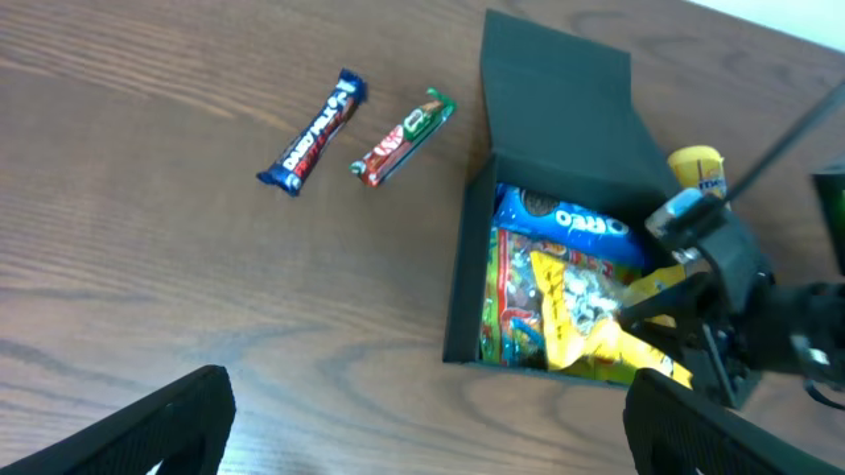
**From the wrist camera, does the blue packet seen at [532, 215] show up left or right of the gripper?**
Right.

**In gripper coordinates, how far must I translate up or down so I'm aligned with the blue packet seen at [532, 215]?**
8.7 centimetres down.

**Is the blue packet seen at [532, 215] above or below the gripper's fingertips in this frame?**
Above.

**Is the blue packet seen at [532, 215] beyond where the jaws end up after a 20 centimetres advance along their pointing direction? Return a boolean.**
True

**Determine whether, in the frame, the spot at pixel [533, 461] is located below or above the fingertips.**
Below.

